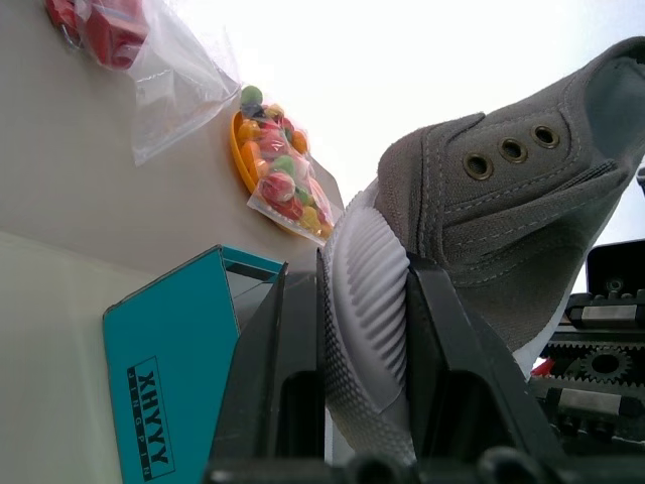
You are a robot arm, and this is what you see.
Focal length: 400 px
Would the point at (79, 251) be more than 32cm from the camera in this shot? Answer yes or no.
no
Distance of the point at (470, 135) from the lens? Answer in a sentence.
I'd say 10.4cm.
What's the depth to the point at (410, 397)? Tell me briefly.
Around 7.2cm.
Report the depth value at the point at (142, 73). Tell me briefly.
Roughly 31.0cm.
How far is the point at (142, 73) located from the point at (209, 145)? Tell me briefly.
Close to 12.8cm.
Tell me how far into the scene the point at (332, 250) sits, measured from the camera. Tell me briefly.
Estimated at 8.3cm.
